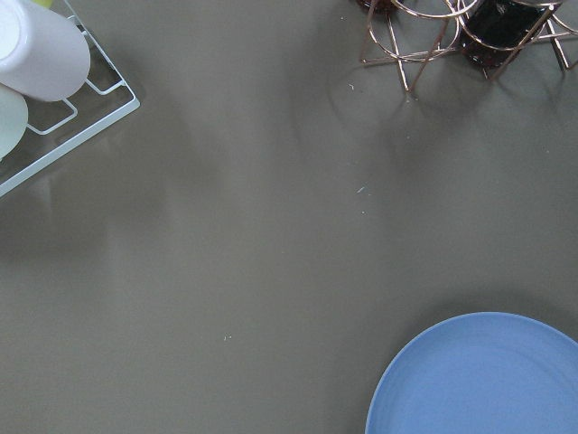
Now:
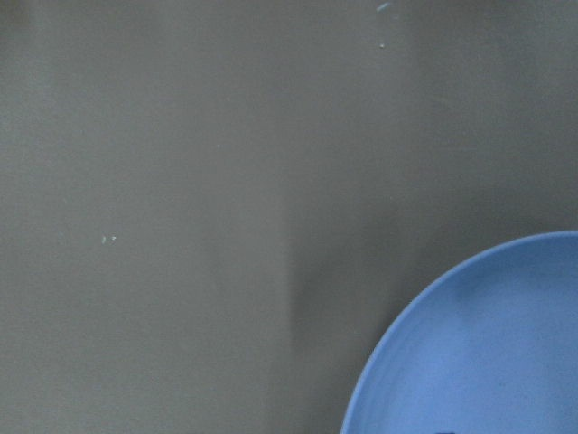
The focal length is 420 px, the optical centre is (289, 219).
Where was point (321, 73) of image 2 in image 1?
[331, 231]
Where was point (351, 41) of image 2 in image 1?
[346, 211]
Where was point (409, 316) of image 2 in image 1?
[394, 365]
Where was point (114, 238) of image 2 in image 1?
[230, 335]
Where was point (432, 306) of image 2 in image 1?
[406, 358]
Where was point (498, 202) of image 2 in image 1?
[439, 294]
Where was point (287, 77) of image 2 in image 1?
[313, 235]
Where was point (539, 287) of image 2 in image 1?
[466, 341]
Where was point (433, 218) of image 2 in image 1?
[403, 307]
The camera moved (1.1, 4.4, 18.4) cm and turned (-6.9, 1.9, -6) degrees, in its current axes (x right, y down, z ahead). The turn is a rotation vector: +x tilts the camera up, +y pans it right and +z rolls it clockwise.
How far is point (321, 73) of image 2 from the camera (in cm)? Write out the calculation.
Same point in image 1: (331, 231)
Lens distortion: small
Corrected for the turn = (331, 231) rotated by (6.9, -1.9, 6) degrees = (318, 184)
Shift in y = 184 - 73 = 111 px
Pixels from centre = 184 - 219 = -35 px
Depth = (focal length × move down - pixels from centre × move ahead) / shift = (420 × 4.4 - (-35) × 18.4) / 111 = (1848 - (-644)) / 111 = 2492 / 111 = 22.5 cm
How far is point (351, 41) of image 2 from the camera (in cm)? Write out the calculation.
Same point in image 1: (346, 211)
Lens distortion: small
Corrected for the turn = (346, 211) rotated by (6.9, -1.9, 6) degrees = (336, 166)
Shift in y = 166 - 41 = 125 px
Pixels from centre = 166 - 219 = -53 px
Depth = (focal length × move down - pixels from centre × move ahead) / shift = (420 × 4.4 - (-53) × 18.4) / 125 = (1848 - (-975.2)) / 125 = 2823.2 / 125 = 22.6 cm
